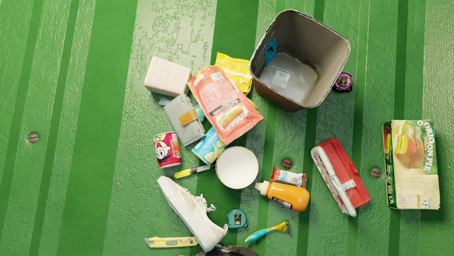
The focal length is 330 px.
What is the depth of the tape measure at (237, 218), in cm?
90.4
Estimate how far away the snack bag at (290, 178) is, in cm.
91.4
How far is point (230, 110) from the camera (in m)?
0.830
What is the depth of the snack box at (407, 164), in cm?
89.1
